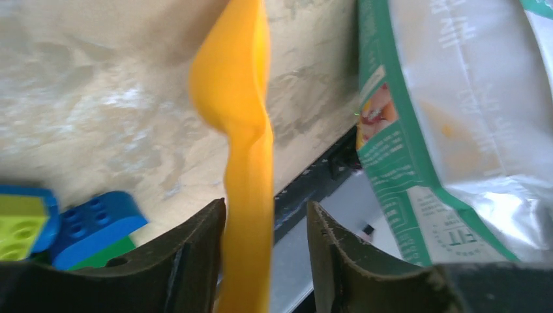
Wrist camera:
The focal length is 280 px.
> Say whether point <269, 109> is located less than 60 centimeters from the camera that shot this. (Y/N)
Y
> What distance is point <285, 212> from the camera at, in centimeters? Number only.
43.8
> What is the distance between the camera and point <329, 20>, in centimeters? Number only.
27.4
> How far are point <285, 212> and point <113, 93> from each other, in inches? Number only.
12.2
